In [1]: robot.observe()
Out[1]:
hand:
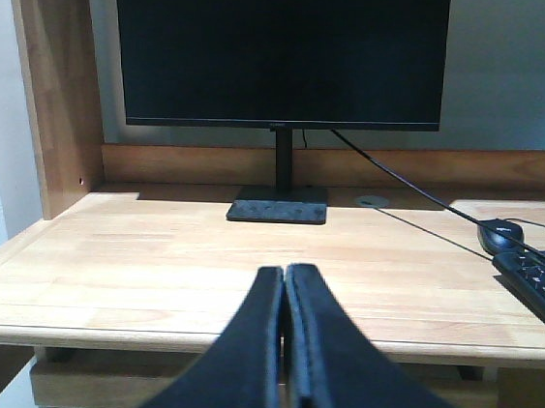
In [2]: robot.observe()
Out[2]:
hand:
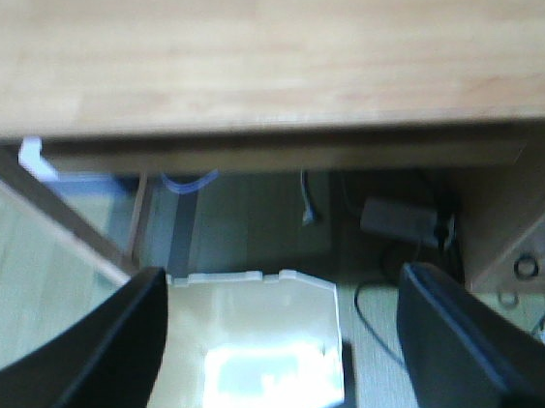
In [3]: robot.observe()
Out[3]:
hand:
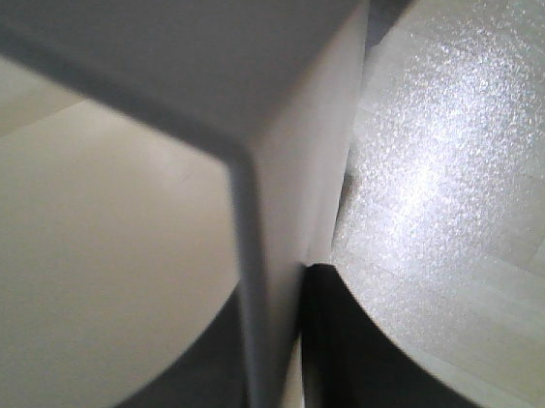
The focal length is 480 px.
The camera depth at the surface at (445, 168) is 69.5 cm.
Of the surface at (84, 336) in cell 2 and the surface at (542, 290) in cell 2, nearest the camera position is the surface at (84, 336) in cell 2.
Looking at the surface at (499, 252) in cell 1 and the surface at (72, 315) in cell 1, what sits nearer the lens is the surface at (72, 315) in cell 1.
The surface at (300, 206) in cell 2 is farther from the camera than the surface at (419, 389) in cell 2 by 112.6 cm.
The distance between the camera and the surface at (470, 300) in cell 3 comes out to 72.8 cm.
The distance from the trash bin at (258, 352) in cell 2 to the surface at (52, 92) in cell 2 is 65.2 cm.
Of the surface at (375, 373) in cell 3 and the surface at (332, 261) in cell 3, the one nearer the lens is the surface at (375, 373) in cell 3.
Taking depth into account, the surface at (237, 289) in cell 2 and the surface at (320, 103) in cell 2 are 33.7 cm apart.
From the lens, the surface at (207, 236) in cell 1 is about 76.2 cm away.
